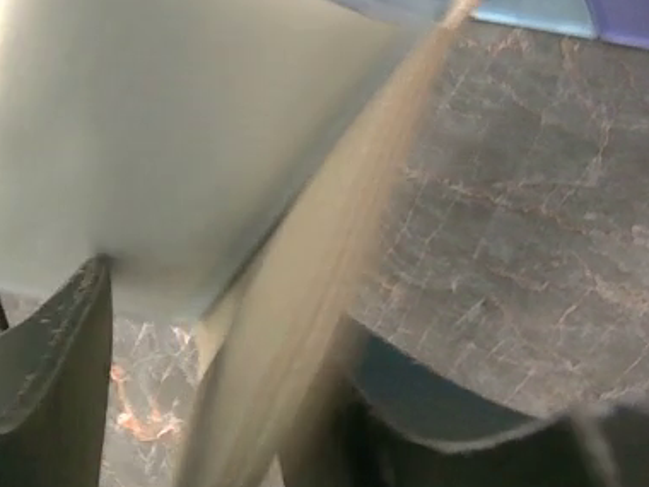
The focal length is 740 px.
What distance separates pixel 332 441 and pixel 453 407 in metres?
0.01

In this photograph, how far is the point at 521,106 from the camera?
1.006ft

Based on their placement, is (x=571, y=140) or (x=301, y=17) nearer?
(x=301, y=17)

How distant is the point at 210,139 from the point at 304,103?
0.02 m

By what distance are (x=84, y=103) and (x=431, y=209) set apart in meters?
0.21

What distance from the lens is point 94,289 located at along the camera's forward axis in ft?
0.39

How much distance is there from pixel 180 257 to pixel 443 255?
17.8cm

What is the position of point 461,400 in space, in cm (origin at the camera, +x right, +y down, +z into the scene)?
(1.4, 1.6, 8.3)

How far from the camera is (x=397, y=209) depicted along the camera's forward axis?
31.4cm

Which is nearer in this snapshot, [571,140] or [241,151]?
[241,151]

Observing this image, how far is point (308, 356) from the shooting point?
9.8 cm

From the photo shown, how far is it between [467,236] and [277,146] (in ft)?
0.62

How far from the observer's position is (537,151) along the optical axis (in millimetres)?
296

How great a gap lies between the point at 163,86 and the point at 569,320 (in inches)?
7.57

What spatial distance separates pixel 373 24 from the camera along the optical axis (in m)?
0.10

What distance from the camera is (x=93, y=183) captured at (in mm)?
126

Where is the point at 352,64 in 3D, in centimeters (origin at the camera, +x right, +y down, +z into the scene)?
(0.4, -2.5, 10.4)

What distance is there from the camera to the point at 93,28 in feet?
0.35

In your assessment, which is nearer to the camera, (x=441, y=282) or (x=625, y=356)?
(x=625, y=356)

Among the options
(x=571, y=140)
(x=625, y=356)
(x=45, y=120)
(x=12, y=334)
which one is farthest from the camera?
(x=571, y=140)

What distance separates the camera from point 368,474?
6.7 centimetres

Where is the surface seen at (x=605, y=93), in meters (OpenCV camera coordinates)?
(0.103, -0.057, 0.293)

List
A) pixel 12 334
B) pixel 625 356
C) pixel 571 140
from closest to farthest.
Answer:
1. pixel 12 334
2. pixel 625 356
3. pixel 571 140
